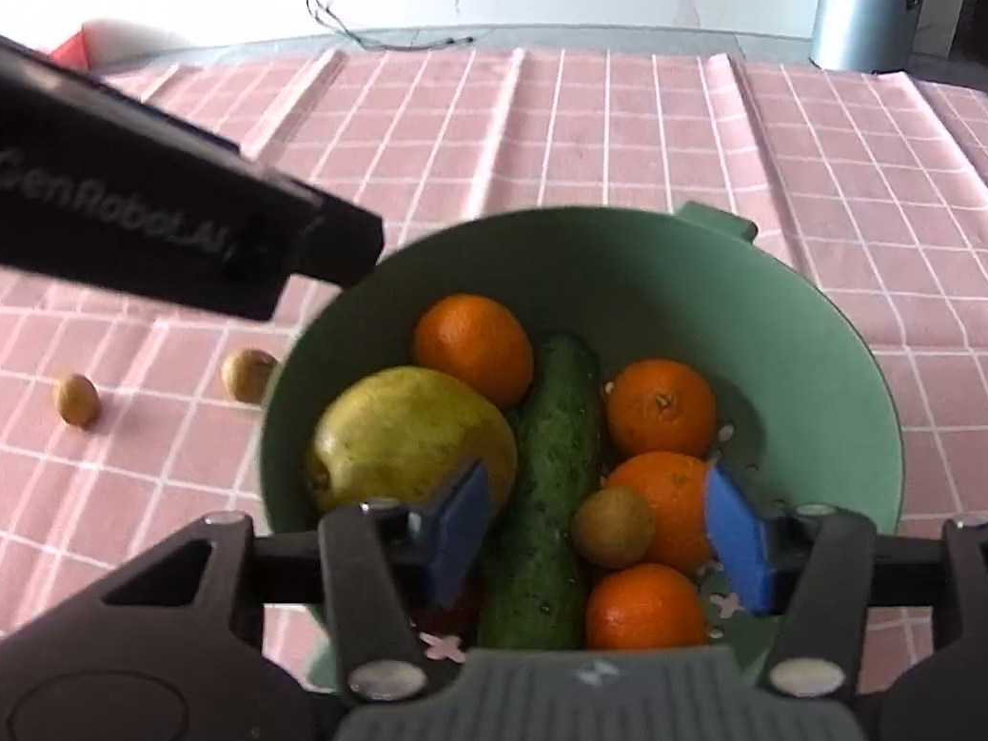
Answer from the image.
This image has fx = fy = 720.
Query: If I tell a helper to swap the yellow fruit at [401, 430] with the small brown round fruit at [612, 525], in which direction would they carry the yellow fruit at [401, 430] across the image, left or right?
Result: Right
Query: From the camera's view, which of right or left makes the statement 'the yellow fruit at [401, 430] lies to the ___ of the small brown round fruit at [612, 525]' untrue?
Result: Right
